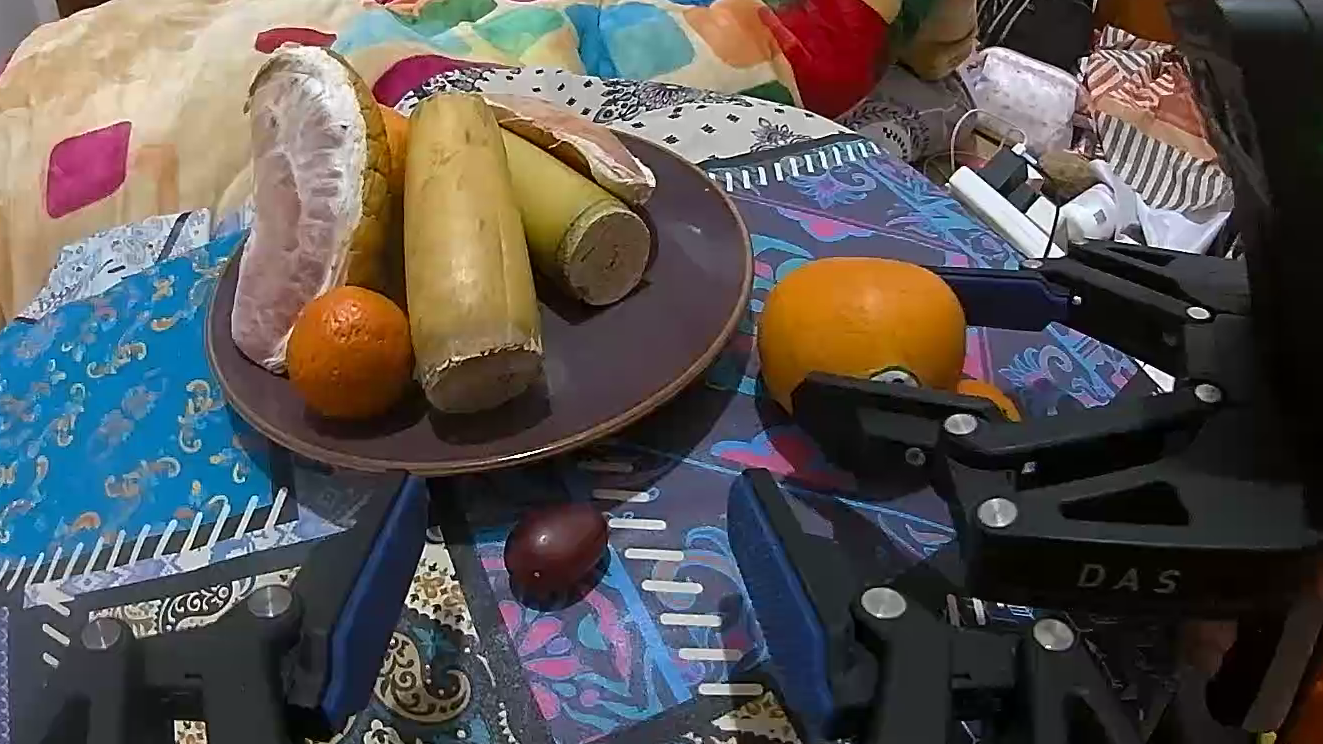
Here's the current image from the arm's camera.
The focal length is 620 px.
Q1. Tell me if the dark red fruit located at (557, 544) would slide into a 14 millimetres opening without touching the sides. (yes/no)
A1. no

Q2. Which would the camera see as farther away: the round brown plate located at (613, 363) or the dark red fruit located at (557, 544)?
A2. the round brown plate

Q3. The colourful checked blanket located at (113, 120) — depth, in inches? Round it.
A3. 16 inches

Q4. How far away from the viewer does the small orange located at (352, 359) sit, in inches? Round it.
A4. 6 inches

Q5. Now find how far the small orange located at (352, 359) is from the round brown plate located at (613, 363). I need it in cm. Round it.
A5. 7 centimetres

